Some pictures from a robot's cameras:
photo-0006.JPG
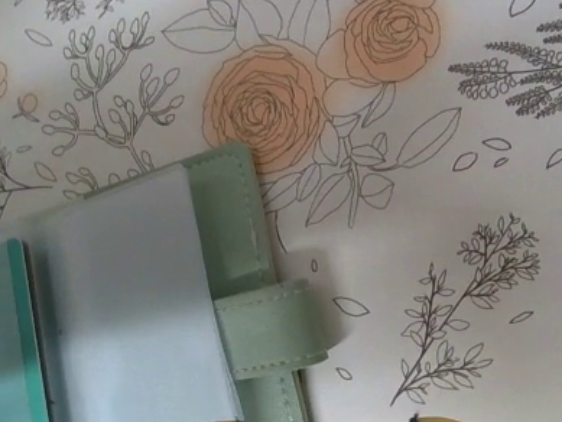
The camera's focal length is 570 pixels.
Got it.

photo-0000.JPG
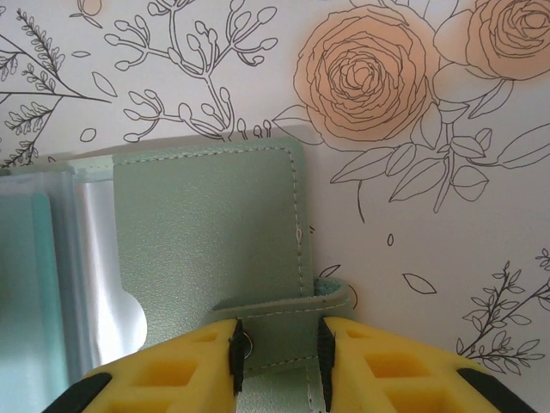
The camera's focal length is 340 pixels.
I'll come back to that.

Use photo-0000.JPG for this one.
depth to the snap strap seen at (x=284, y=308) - 95mm
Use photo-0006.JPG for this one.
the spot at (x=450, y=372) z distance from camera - 135mm
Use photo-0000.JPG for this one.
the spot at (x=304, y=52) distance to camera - 97mm
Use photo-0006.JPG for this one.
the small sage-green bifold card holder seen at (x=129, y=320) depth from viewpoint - 168mm
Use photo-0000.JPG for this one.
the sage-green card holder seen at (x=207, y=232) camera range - 100mm
